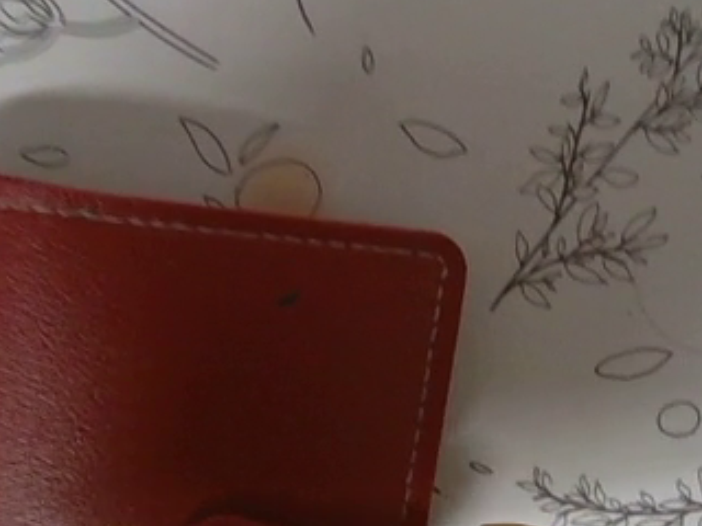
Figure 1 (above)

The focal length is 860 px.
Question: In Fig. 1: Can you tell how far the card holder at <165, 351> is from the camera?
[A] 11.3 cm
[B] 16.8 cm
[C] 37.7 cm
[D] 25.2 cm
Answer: [A]

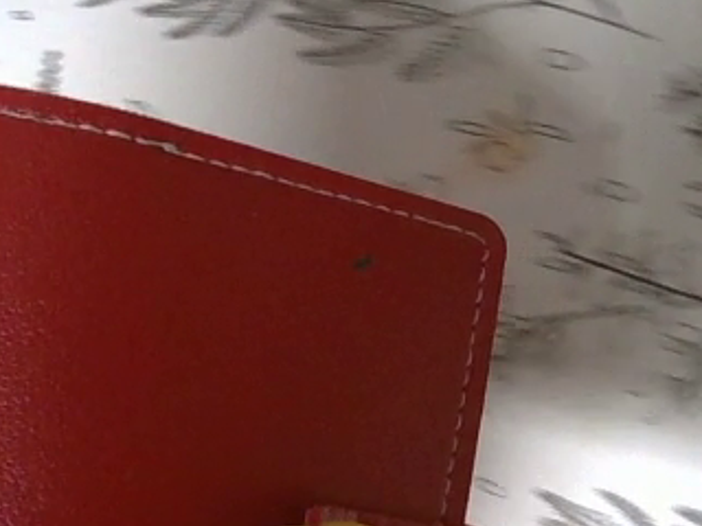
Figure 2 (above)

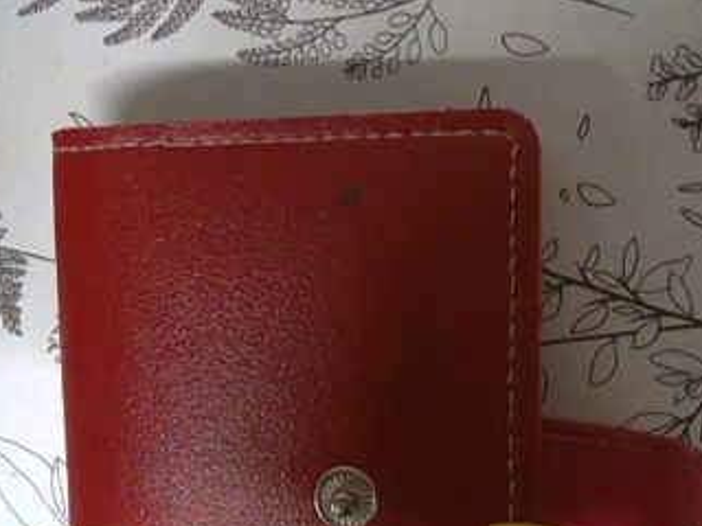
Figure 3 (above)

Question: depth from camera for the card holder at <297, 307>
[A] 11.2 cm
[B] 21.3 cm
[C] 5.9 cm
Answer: [A]

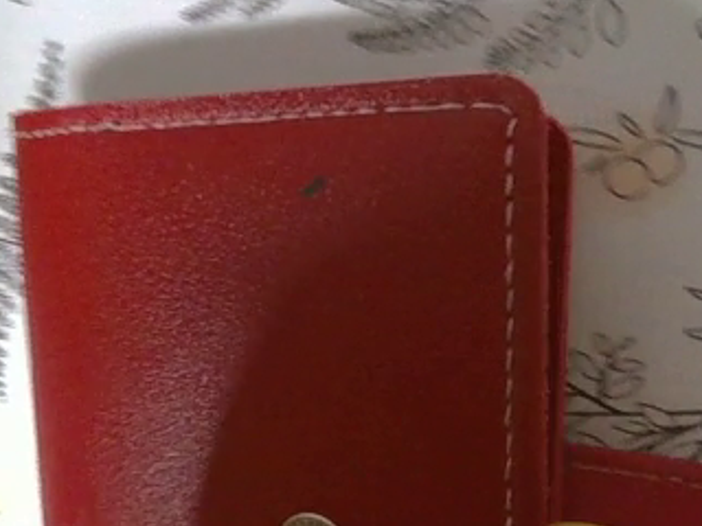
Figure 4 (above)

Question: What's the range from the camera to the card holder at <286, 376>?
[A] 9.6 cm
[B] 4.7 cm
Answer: [A]

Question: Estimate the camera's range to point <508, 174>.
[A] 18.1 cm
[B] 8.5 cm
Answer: [B]

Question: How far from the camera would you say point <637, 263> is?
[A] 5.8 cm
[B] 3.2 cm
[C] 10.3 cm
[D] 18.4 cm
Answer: [C]

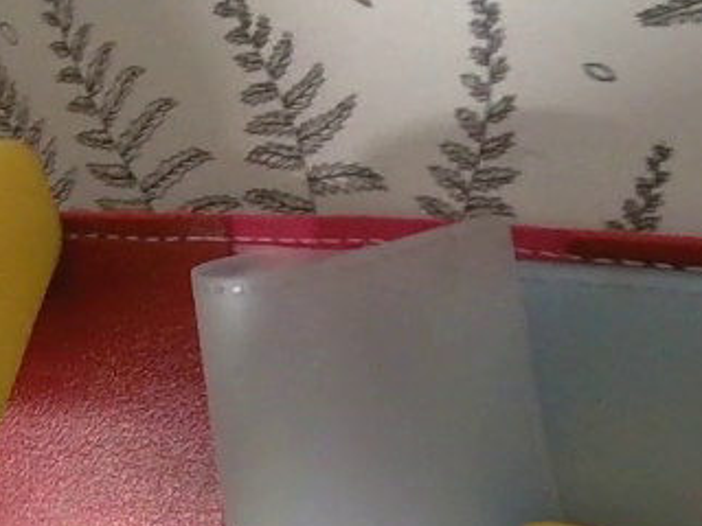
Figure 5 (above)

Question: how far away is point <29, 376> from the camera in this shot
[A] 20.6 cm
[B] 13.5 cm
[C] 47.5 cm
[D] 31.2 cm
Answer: [B]

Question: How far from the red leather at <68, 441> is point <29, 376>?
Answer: 1.3 cm

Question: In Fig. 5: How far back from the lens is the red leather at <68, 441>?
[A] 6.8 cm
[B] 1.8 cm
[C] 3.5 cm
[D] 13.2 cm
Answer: [D]

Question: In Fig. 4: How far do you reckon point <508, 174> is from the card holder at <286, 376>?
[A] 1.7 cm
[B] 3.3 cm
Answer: [B]

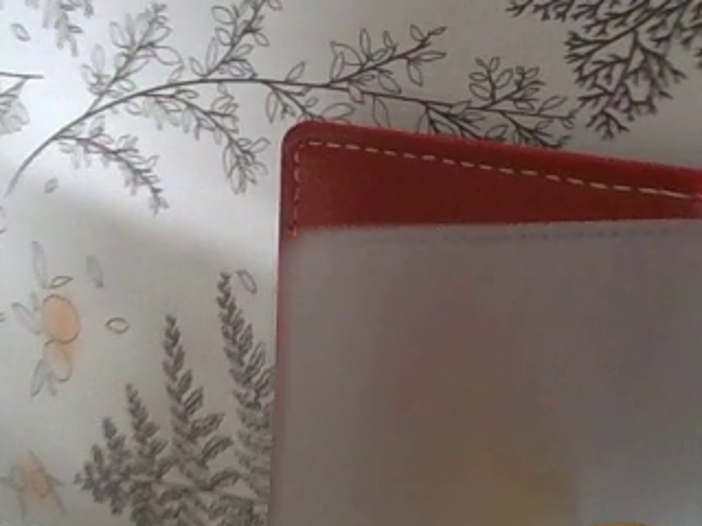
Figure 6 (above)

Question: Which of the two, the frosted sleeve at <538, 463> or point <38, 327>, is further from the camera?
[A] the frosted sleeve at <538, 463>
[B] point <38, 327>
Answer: [B]

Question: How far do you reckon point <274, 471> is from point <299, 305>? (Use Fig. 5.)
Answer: 1.8 cm

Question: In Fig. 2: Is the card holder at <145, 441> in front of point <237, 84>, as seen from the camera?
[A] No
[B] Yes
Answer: [B]

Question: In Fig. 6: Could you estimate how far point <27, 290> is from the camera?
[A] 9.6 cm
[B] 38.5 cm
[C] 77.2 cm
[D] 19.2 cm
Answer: [D]

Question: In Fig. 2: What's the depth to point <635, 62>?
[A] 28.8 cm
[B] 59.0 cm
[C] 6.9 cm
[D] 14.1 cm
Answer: [D]

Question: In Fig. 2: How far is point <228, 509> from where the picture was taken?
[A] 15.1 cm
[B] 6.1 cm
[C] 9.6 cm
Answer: [C]

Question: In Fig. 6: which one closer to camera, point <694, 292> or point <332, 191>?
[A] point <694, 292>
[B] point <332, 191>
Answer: [A]

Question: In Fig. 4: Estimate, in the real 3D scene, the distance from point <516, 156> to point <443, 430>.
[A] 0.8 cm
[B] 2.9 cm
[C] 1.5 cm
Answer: [B]

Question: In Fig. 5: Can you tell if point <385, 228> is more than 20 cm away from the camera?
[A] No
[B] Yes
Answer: [A]

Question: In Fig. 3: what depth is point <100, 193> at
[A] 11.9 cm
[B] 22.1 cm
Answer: [A]

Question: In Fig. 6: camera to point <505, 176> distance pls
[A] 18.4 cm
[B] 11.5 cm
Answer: [B]

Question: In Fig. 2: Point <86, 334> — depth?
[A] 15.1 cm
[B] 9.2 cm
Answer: [B]

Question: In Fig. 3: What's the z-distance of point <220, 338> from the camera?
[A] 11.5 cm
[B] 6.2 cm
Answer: [A]

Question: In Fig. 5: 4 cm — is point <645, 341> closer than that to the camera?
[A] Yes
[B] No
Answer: [B]

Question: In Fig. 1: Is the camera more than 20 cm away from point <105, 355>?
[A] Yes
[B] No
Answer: [B]

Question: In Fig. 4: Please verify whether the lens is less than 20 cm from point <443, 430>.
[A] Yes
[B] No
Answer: [A]

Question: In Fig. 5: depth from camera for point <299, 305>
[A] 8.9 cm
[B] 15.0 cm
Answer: [A]

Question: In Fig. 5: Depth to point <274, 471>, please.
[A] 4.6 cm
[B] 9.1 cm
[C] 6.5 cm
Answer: [B]

